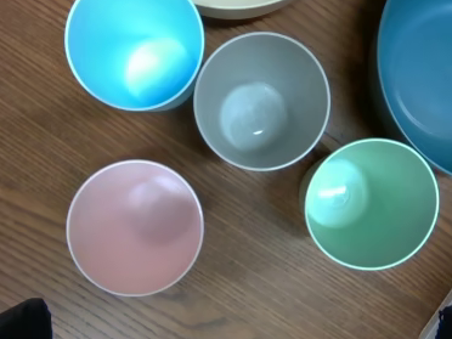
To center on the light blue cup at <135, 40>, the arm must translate left.
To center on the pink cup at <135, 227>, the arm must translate left.
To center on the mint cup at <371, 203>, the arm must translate right.
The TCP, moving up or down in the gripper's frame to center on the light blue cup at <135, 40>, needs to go 3.7 cm up.
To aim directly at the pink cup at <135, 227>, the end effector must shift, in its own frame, down.
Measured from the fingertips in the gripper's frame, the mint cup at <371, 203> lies 9.5 cm right, 7.7 cm down and 19.3 cm forward.
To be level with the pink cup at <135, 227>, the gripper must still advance 17.7 cm.
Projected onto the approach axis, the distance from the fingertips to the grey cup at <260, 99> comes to 22.6 cm.
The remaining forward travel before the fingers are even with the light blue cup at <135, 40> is 23.1 cm.
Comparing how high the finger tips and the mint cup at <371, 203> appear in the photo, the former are lower.
